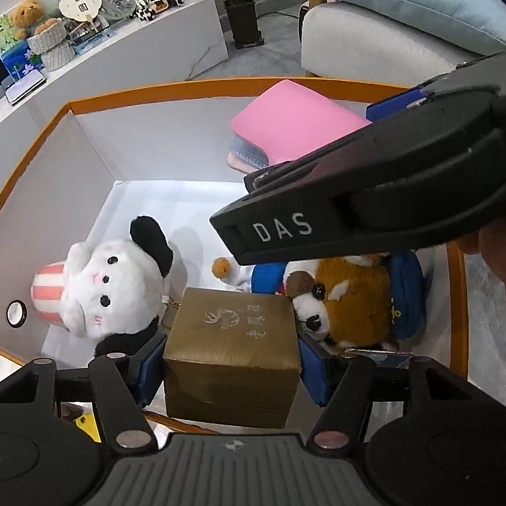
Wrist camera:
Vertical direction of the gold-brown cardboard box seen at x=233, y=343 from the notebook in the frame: down
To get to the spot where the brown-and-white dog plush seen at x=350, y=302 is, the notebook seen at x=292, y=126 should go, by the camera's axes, 3 cm right, 8 cm down and 1 cm forward.
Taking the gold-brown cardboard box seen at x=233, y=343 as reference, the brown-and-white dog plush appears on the right side in the photo.
